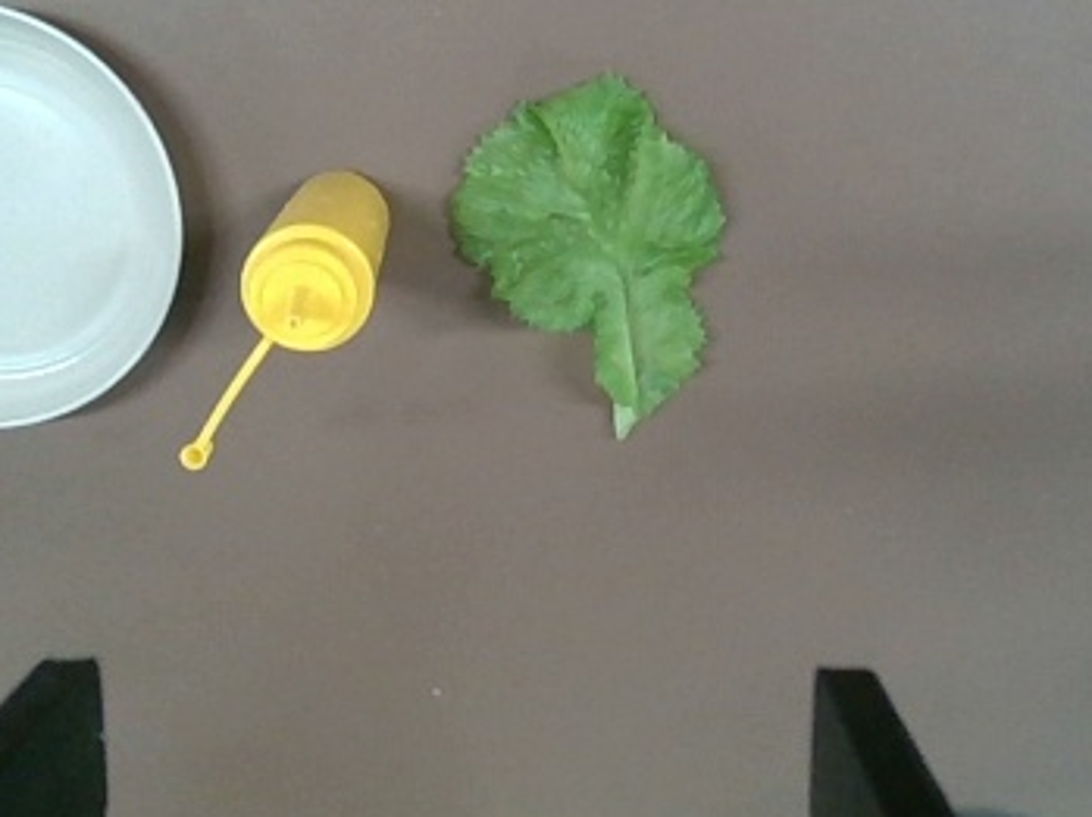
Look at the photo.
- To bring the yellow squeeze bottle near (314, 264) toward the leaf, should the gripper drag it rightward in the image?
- Yes.
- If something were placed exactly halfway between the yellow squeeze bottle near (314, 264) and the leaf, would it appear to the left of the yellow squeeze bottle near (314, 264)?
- No.
